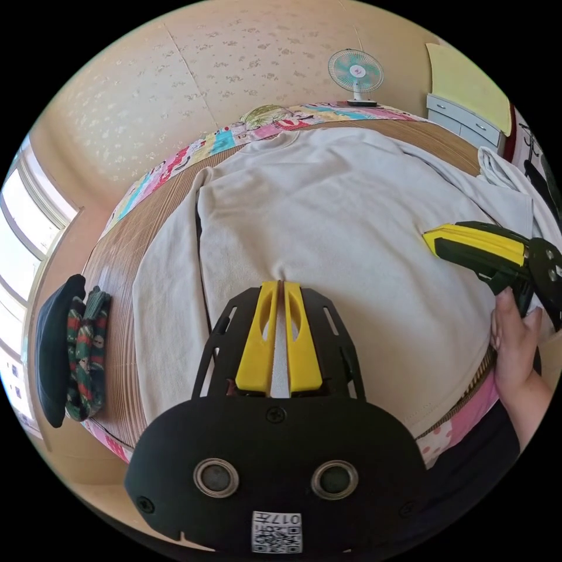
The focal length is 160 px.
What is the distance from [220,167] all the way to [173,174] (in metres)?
0.394

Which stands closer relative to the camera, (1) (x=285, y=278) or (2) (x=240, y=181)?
(1) (x=285, y=278)

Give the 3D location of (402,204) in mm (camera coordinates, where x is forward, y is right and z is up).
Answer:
(182, 169, 119)

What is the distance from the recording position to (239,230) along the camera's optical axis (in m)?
0.211

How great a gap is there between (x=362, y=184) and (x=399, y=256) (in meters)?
0.144

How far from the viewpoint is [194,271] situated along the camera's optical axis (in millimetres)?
195

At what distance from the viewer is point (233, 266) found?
18.9 cm

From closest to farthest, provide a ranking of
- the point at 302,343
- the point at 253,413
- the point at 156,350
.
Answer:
the point at 253,413 < the point at 302,343 < the point at 156,350

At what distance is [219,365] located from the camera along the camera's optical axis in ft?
0.218

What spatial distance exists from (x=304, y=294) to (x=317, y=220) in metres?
0.128

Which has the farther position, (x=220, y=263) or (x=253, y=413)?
(x=220, y=263)

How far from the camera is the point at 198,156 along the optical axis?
55.4cm

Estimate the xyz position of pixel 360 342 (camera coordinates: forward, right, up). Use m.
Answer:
(0.129, 0.066, -0.047)

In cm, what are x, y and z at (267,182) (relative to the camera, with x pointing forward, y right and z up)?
(25.5, -2.9, 18.3)

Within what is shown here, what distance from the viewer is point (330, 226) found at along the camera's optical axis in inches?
7.48

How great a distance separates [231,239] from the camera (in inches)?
8.09

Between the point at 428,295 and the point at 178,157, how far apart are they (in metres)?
1.309

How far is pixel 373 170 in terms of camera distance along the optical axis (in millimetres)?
222

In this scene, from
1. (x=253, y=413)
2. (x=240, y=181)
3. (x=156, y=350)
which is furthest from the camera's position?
(x=240, y=181)

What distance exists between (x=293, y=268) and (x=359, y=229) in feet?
0.312

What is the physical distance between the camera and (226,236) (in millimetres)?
208

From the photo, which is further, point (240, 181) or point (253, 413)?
point (240, 181)

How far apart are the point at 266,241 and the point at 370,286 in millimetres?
130
